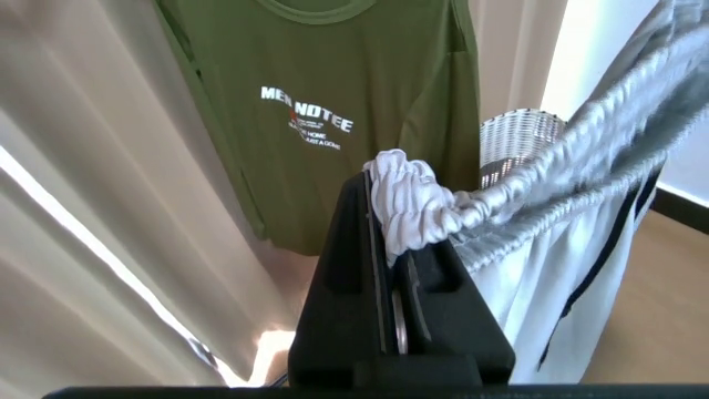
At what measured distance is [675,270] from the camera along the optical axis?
109.8cm

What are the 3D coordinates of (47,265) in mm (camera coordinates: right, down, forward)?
(-500, 108, 598)

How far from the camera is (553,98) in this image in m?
1.33

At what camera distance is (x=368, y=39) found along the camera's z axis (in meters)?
0.41

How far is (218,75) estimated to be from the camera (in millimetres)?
557

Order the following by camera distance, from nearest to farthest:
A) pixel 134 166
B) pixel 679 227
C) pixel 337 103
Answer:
pixel 337 103 → pixel 134 166 → pixel 679 227

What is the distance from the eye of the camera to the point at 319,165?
59.9 cm

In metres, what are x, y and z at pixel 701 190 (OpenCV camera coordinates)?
(1.100, -0.032, 1.118)

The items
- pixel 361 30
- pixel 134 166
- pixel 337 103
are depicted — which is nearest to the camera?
pixel 361 30

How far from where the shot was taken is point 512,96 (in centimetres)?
118.8

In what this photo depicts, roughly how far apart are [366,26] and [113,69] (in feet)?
1.24

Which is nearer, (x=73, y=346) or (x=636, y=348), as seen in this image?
(x=73, y=346)

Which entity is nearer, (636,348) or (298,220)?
(298,220)

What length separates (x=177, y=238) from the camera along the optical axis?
718 millimetres

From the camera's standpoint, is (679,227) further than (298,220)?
Yes

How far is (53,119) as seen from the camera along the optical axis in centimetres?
50.3

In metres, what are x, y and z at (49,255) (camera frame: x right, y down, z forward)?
(-0.491, 0.091, 0.591)

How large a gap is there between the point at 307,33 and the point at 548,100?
3.974 ft

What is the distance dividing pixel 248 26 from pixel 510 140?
0.79 metres

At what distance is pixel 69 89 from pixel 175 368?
2.188ft

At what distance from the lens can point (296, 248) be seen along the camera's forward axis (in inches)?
32.05

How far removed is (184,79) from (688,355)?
4.431 ft

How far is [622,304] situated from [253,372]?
1.08 metres
